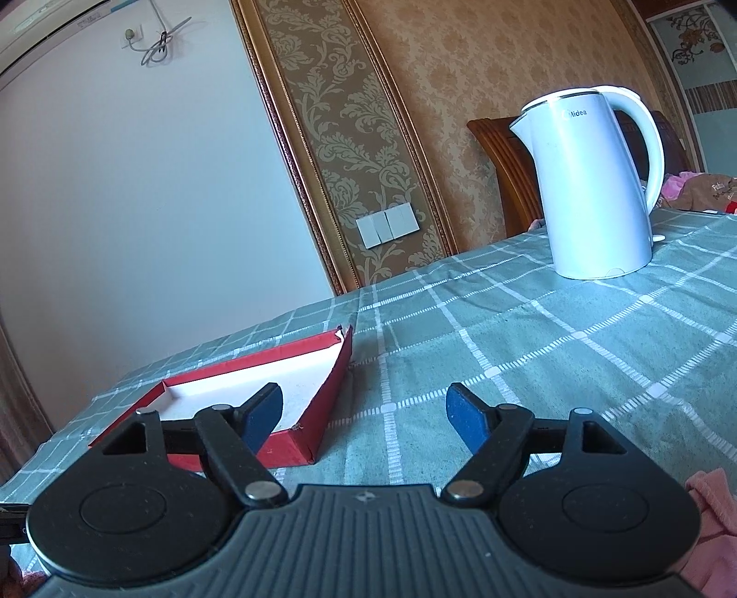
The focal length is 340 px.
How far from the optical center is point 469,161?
1.07 metres

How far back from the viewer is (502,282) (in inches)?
18.19

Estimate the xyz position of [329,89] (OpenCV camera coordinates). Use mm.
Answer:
(-107, -646, 876)

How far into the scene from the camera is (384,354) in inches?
14.94

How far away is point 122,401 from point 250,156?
2.417ft

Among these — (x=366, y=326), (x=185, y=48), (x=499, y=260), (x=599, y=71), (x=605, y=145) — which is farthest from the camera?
(x=599, y=71)

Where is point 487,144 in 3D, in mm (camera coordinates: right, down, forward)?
(403, -537, 996)

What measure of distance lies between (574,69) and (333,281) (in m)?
1.58

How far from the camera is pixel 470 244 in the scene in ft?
3.65

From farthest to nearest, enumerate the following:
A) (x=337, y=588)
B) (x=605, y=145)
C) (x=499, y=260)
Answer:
(x=499, y=260), (x=605, y=145), (x=337, y=588)

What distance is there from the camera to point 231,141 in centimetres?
87.9

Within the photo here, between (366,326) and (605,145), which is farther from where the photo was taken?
(366,326)

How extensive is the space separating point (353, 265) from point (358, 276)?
0.03 meters

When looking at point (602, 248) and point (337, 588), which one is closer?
point (337, 588)

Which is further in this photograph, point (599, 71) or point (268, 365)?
point (599, 71)

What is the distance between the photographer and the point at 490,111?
106.9 cm

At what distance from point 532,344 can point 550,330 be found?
0.092 ft

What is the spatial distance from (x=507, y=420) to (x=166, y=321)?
1078mm

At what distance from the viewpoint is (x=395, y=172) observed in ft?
3.16

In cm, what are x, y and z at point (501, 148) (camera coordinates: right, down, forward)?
(45.2, -52.8, 99.6)

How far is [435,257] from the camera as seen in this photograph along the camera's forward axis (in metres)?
1.03

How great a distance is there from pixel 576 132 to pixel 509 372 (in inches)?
11.33

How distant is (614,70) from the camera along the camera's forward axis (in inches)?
48.68
